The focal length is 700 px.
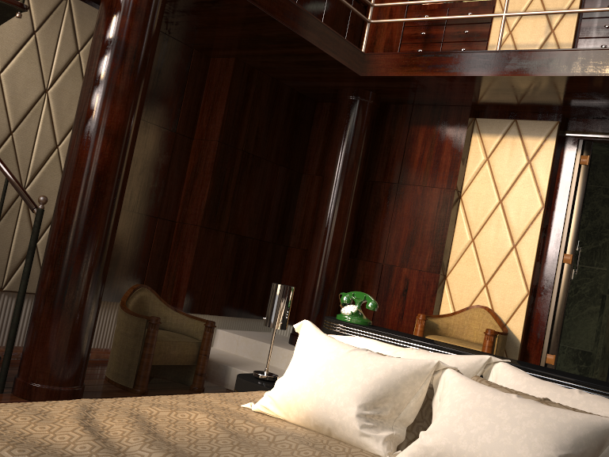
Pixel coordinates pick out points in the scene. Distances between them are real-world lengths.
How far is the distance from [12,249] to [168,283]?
4.00 ft

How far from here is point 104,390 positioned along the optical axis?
12.2 feet

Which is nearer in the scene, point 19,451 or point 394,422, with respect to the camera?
point 19,451

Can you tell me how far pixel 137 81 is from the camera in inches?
133

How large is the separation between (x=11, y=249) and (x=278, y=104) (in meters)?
2.29

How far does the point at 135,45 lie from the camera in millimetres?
3355

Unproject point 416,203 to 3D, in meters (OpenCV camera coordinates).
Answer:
(0.81, -0.19, 5.14)

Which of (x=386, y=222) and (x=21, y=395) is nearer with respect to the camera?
(x=21, y=395)

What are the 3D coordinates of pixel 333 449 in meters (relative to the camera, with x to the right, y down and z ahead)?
(0.08, 0.59, 1.89)

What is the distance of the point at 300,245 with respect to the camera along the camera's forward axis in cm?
565

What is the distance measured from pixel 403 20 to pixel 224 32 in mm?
1223

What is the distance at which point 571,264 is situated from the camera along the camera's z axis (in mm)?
4727

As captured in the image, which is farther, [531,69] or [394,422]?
[531,69]

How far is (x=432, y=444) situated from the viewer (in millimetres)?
1781

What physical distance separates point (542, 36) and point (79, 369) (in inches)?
147

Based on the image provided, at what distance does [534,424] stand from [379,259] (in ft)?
11.6

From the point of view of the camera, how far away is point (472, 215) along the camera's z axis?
4977mm

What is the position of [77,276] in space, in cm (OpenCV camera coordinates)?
(-106, 22, 328)

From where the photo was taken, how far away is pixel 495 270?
4.83 metres

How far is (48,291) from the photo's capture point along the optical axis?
3.27 meters

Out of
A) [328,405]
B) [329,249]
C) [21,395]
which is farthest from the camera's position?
[329,249]

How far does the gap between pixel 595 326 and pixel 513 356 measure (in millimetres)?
1626

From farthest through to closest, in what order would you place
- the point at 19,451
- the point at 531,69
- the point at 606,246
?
1. the point at 606,246
2. the point at 531,69
3. the point at 19,451
